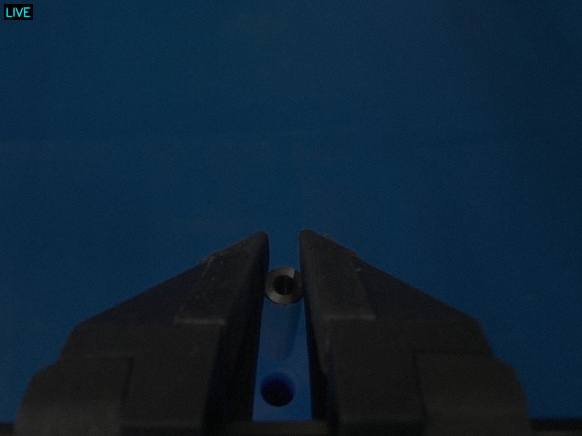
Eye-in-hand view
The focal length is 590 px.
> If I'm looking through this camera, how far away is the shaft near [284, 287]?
15.9 cm
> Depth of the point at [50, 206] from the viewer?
31.7 cm
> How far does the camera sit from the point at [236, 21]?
41.4 cm
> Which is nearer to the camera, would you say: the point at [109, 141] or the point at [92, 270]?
the point at [92, 270]
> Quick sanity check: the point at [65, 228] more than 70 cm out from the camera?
no
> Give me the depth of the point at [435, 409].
7.0 cm
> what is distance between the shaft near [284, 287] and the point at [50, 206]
20.4 cm
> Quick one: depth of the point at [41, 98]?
36.4 cm
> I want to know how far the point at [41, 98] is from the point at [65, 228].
10.3 cm
